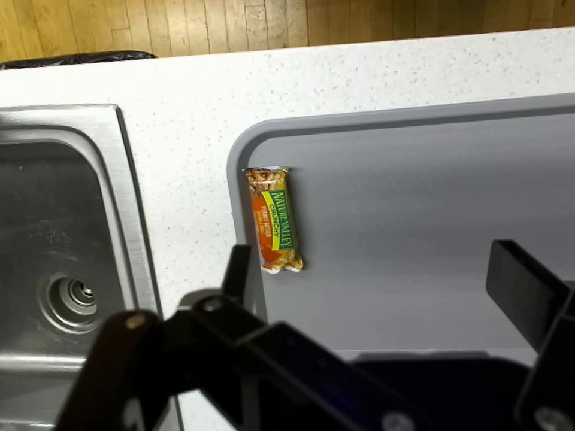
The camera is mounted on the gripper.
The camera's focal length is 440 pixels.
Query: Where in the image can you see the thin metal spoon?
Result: There isn't a thin metal spoon in this view.
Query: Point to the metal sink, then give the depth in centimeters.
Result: (127, 197), 50.9 cm
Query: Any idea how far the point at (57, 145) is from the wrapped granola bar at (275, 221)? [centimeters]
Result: It's about 27.4 cm.
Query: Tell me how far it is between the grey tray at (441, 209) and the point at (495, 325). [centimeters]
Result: It's about 15.4 cm.
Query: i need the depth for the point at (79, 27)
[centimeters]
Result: Estimated at 131.3 cm.
